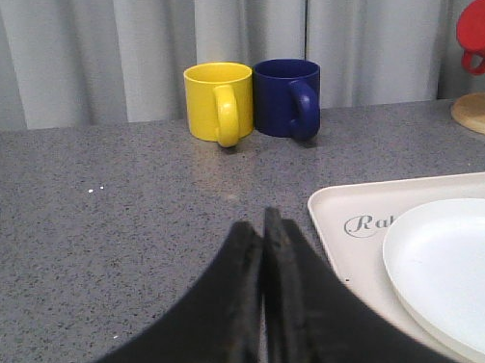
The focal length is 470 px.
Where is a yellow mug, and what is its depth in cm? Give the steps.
Location: (218, 88)
Opposite edges: (187, 105), (252, 103)
Apparent size = sqrt((252 - 187)^2 + (105 - 103)^2) = 65 px
Real size: about 8.2 cm
Distance from the camera = focal length * real size / apparent size = 470 * 8.2 / 65 = 59.3 cm
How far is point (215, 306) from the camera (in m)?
0.077
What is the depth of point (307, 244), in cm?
10.4
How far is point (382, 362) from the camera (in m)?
0.061
